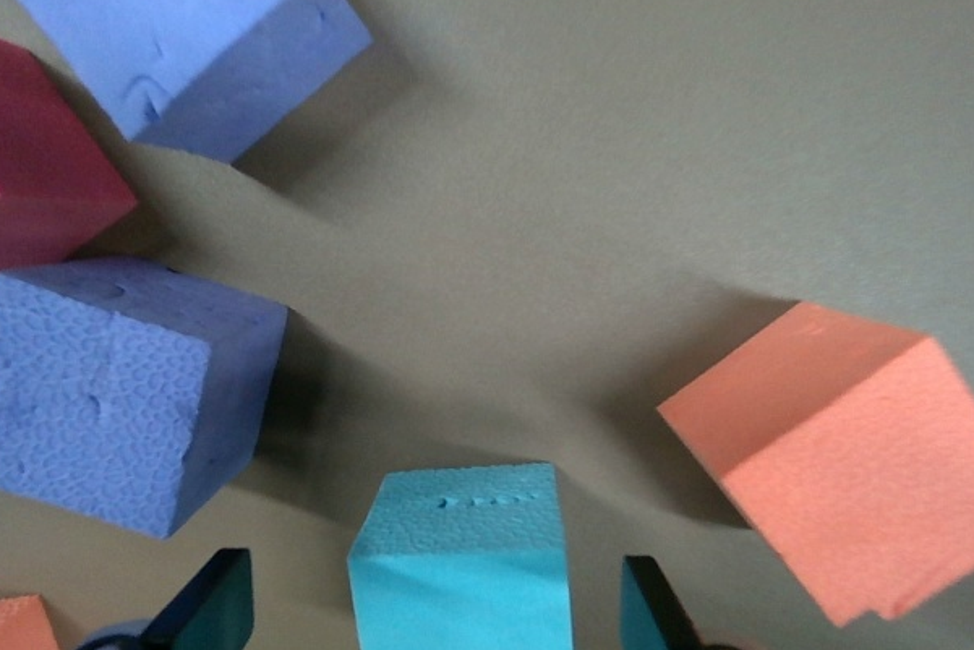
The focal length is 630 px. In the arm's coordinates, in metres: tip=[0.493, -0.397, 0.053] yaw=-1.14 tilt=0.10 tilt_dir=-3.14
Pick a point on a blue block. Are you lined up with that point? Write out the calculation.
Blue block: pixel (464, 602)
Where the gripper would land: (437, 586)
Gap right in the picture ≈ 0.008 m
Gap up in the picture ≈ 0.000 m
Picture right, in the arm's axes = (cos(yaw), sin(yaw)) = (cos(-1.14), sin(-1.14)) = (0.418, -0.909)
Picture up, in the arm's axes = (-sin(yaw), cos(yaw)) = (0.909, 0.418)
Move = gap right · picture right + gap up · picture up = 0.008 · (0.418, -0.909) + 0.000 · (0.909, 0.418) = (0.003, -0.007) m
New position = tip + move = (0.493, -0.397) + (0.003, -0.007) = (0.496, -0.404) m
Length of the move = √(0.003² + (-0.007)²) = 0.008 m
Lined up (within 0.02 m)? 0.008 < 0.02, so yes
